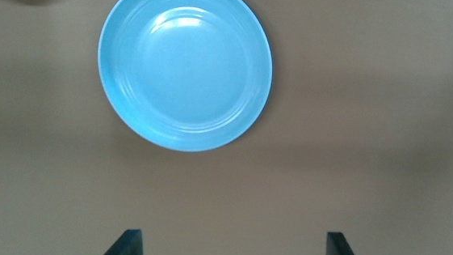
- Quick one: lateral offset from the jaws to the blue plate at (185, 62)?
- 0.073 meters to the left.
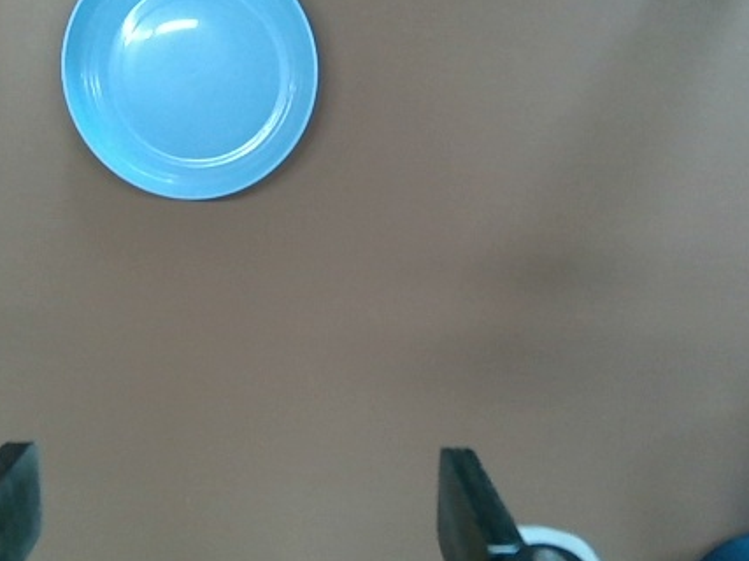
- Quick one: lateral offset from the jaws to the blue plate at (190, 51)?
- 0.065 meters to the left.
